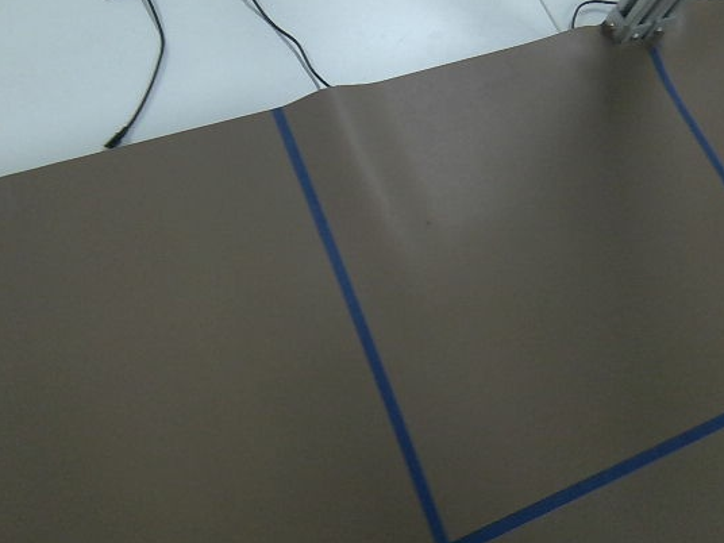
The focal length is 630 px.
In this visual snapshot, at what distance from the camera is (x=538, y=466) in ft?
1.64

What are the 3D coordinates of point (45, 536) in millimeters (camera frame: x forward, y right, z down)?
(417, -209, 175)

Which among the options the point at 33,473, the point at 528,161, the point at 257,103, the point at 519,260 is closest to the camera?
the point at 33,473

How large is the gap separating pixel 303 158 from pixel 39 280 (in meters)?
0.23

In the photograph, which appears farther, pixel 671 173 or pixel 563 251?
pixel 671 173

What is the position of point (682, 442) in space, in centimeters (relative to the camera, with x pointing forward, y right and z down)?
(53.0, 26.9, 14.4)

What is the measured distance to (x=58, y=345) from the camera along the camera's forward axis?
1.494 ft

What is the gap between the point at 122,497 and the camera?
1.421 ft

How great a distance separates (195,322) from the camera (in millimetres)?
480

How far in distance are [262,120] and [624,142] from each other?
0.36m

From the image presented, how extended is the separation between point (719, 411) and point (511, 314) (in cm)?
20.2

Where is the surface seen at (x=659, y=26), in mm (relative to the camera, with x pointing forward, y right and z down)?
(648, 312, -257)

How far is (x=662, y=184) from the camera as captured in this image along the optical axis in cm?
61.4

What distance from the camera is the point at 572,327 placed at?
544 millimetres

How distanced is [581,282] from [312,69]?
1.219 feet

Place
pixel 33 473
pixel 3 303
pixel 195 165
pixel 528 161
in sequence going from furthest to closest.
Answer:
pixel 528 161 → pixel 195 165 → pixel 3 303 → pixel 33 473

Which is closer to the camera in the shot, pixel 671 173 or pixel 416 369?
pixel 416 369

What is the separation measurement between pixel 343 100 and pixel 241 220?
151 mm

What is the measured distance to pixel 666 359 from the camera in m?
0.55

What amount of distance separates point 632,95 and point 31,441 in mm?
624

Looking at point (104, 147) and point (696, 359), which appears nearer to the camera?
point (696, 359)

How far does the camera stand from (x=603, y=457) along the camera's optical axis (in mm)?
512

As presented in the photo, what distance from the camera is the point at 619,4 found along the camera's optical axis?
1.972 ft
